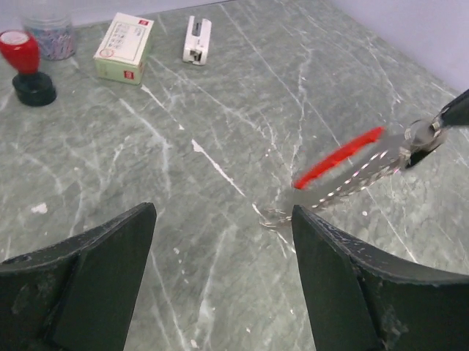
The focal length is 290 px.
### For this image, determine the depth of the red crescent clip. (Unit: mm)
approximately 295 millimetres

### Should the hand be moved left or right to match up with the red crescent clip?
right

